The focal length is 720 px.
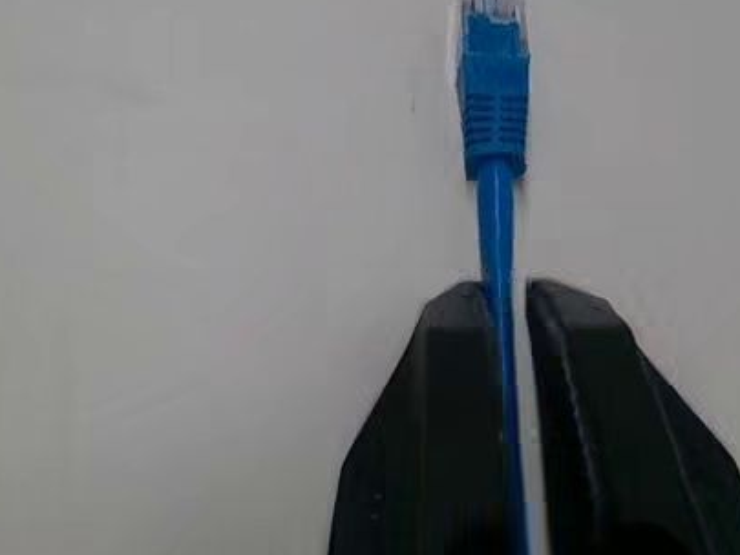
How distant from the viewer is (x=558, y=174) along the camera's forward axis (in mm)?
116

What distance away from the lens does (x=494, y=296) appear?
0.091 meters

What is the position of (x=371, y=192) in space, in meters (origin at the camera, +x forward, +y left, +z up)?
(0.113, 0.000, 0.013)

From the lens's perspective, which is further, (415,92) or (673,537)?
(415,92)

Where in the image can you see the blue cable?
[494, 103]

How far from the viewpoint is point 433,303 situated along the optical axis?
84 mm

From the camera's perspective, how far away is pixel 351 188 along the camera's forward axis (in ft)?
0.370

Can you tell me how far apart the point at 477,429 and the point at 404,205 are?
5.3 cm

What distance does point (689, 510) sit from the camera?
0.193ft

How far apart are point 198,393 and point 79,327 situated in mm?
19

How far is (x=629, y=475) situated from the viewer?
2.40 inches

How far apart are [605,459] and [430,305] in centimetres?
2.9

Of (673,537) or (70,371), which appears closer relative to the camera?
(673,537)

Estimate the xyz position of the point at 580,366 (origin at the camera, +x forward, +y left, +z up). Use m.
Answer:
(0.070, -0.021, -0.009)

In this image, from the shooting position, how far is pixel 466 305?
0.083 m

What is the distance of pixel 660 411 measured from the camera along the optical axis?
66mm
